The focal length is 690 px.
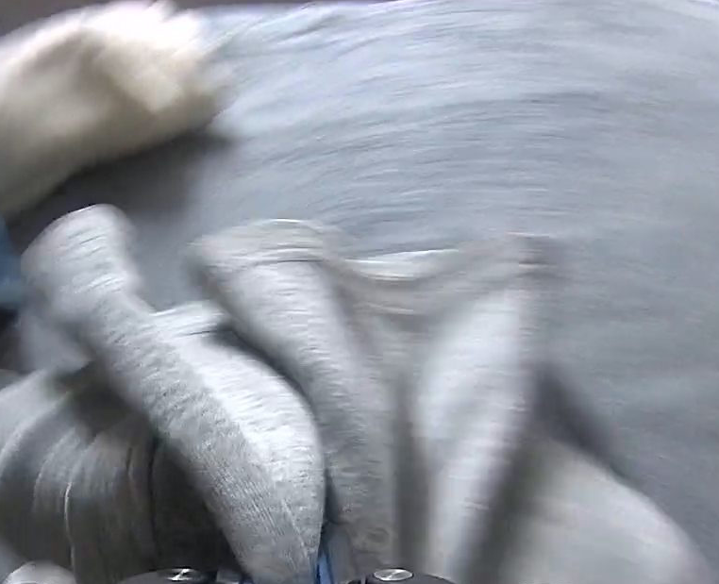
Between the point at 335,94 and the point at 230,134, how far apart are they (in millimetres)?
81

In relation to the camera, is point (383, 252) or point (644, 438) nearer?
point (644, 438)

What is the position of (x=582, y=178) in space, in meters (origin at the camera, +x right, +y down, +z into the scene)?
(0.130, -0.068, 0.397)

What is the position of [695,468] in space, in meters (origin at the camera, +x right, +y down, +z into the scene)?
(0.138, 0.067, 0.258)

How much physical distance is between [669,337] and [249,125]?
0.314 meters

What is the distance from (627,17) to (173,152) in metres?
0.398

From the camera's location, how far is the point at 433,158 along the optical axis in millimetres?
427

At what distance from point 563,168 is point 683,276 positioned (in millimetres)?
105

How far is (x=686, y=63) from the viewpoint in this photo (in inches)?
19.25

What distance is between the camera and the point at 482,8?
1.928ft

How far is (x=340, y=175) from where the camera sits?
0.427m

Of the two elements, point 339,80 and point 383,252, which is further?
point 339,80

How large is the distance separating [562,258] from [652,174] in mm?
100

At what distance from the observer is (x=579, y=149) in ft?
1.369

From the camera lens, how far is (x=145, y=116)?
18.94 inches

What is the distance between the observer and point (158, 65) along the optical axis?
1.544 feet

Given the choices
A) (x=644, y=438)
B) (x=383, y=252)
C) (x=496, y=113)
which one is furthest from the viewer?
(x=496, y=113)

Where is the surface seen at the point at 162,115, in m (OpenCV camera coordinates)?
(-0.138, -0.130, 0.486)

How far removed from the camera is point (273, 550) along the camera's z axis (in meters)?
0.111

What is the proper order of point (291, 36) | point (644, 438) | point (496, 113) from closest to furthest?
1. point (644, 438)
2. point (496, 113)
3. point (291, 36)

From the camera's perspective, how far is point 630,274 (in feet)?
1.112

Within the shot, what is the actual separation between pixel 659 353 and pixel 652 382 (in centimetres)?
1.8
